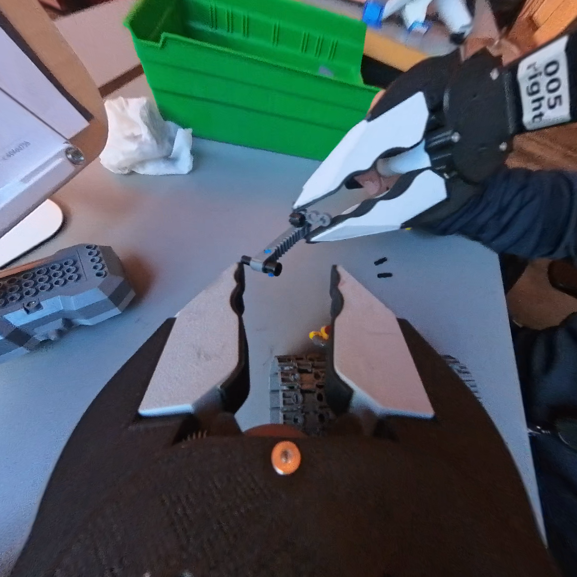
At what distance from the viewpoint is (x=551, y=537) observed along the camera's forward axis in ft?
0.80

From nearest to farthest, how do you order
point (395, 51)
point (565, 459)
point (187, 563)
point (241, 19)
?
point (187, 563) < point (565, 459) < point (241, 19) < point (395, 51)

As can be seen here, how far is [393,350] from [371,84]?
63.4 cm

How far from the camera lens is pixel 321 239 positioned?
0.16 m

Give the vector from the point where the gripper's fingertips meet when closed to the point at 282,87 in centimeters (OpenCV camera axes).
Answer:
(-0.7, -21.4, 12.3)

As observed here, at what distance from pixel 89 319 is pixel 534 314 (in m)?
1.74

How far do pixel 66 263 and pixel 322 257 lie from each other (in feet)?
0.74

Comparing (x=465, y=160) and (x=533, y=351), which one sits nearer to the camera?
(x=465, y=160)

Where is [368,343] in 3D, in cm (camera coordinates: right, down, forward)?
(2.7, 1.9, 8.1)

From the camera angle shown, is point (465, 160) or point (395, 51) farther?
point (395, 51)

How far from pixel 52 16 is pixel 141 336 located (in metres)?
2.69

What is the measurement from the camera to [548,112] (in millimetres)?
141

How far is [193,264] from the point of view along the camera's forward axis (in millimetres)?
238

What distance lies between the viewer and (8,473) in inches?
5.81

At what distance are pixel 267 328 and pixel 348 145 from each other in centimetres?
15.6

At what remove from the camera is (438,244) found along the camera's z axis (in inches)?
12.72

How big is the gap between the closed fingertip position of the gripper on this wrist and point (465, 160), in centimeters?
13.7

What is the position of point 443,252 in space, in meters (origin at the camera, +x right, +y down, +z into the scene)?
(0.205, -0.048, 0.319)

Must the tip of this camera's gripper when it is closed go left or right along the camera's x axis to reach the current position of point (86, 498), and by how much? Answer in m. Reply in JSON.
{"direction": "left", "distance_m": 0.039}

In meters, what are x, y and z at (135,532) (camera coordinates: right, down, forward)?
(-0.026, 0.041, 0.041)

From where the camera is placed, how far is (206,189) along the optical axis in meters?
0.29

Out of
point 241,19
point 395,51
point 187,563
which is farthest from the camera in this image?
point 395,51

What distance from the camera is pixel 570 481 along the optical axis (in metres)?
0.24

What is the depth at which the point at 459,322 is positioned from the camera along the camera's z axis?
0.887 feet

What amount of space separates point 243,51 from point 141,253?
1.267 ft

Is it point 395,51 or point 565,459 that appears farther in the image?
point 395,51

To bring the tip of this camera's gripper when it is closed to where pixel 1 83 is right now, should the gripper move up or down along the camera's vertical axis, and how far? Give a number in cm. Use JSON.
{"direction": "up", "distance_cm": 11.4}
